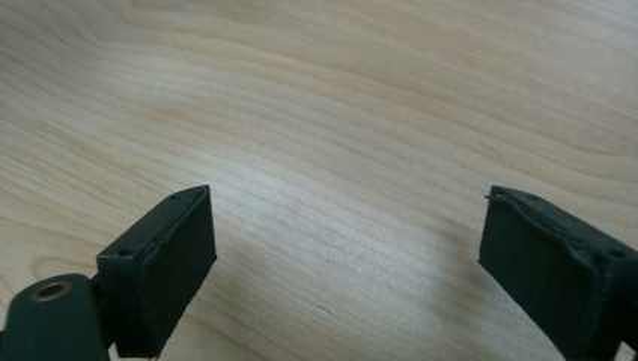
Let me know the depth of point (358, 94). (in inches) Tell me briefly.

From where the picture was taken, point (358, 94) is about 5.4 inches away.

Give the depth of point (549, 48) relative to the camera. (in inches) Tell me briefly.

Point (549, 48) has a depth from the camera of 5.6 inches.

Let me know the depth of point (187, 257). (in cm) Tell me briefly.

Point (187, 257) sits 7.7 centimetres from the camera.

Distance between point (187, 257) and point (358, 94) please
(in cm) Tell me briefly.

In the real scene, point (187, 257) and point (358, 94) are separated by 9.4 centimetres, point to point.

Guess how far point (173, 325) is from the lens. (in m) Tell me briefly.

Along the camera's viewing axis, point (173, 325) is 0.071 metres out.

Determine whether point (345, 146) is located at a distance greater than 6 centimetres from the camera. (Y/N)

Y

